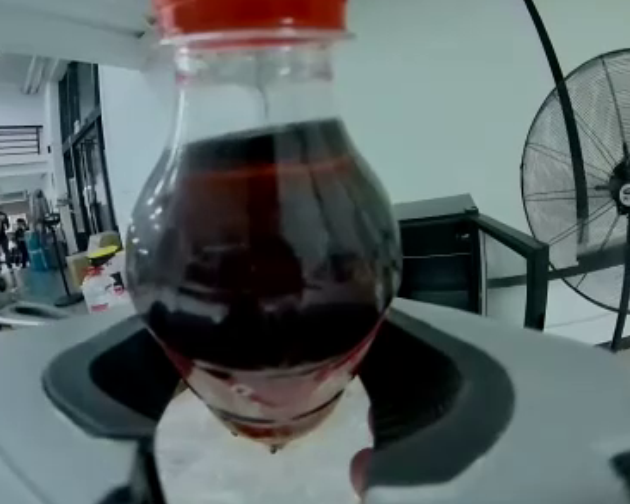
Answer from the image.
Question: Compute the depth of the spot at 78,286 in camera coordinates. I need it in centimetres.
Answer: 277.6cm.

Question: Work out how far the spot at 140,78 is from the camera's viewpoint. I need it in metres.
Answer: 1.826m.

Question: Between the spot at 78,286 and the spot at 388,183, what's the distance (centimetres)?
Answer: 394.8cm.

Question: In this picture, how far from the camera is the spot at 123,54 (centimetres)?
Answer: 151.3cm.

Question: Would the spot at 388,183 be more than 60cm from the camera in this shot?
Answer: Yes.

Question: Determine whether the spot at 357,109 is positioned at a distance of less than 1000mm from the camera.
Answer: No.

